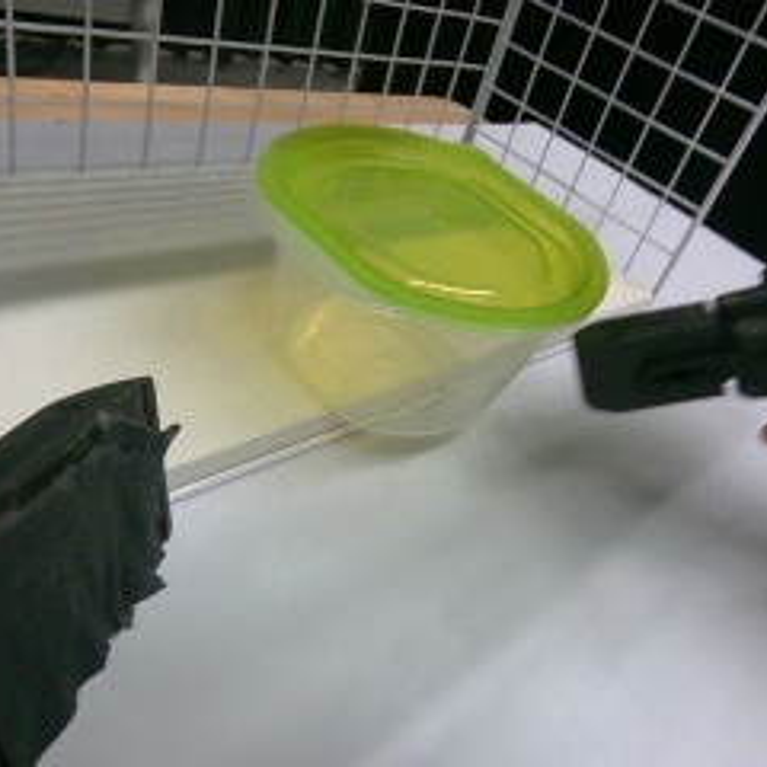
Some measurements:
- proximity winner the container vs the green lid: The container.
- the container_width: 0.10 metres.
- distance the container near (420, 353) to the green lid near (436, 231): 0.05 metres.
